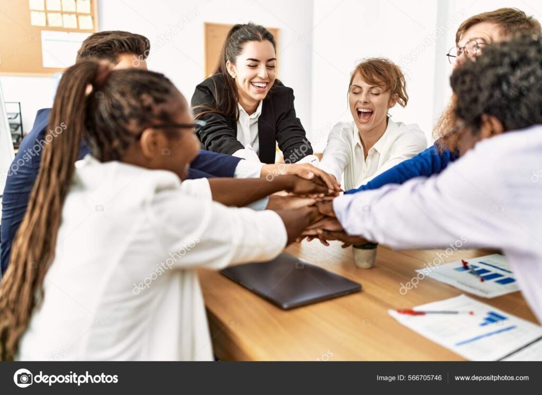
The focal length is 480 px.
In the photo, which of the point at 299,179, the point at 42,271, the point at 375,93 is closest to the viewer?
the point at 42,271

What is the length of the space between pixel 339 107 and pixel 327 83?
0.34 meters

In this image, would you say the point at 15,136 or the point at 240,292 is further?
the point at 15,136

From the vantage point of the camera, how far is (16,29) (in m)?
4.47

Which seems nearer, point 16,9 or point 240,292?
point 240,292

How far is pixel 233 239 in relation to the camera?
0.90 metres

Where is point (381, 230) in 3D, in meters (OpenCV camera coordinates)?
(0.26, 0.08, 1.12)

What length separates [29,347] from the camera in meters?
0.88

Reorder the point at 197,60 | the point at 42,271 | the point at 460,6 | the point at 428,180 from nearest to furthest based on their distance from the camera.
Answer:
the point at 42,271 < the point at 428,180 < the point at 460,6 < the point at 197,60

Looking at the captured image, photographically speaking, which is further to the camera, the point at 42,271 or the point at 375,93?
the point at 375,93

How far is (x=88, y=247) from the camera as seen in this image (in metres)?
0.82

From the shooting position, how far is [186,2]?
16.5ft

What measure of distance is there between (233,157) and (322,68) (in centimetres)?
374

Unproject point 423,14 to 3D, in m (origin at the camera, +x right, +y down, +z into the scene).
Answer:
(1.37, -1.64, 4.27)

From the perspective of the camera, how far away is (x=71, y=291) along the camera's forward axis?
0.83 m

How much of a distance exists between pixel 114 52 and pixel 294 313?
1.11 m

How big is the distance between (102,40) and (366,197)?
1044 millimetres

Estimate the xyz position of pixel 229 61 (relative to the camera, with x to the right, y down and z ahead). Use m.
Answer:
(-0.23, -0.75, 2.61)

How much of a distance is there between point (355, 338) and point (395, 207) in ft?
1.06

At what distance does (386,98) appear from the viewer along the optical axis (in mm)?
2512

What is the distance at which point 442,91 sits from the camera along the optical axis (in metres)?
4.32

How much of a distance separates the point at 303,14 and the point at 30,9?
115 inches

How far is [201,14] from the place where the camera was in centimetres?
516
